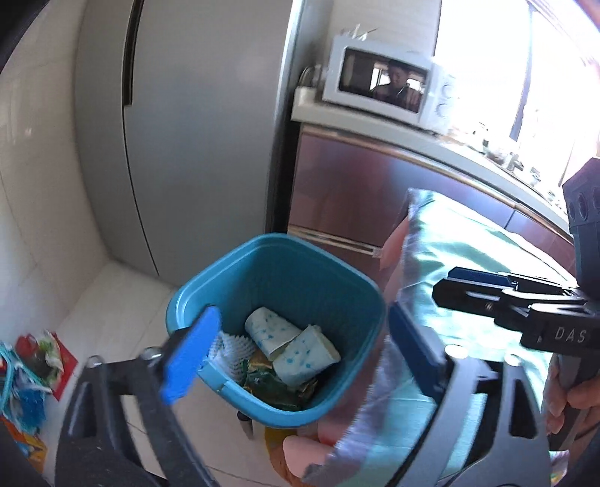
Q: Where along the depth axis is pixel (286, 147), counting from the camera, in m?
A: Roughly 0.58 m.
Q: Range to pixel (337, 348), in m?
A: Around 0.30 m.
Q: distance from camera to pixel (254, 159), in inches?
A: Depth: 20 in.
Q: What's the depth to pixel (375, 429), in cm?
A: It's roughly 10 cm from the lens.
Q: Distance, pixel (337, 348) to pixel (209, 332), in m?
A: Just about 0.25 m.
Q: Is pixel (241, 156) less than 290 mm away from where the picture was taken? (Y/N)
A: N
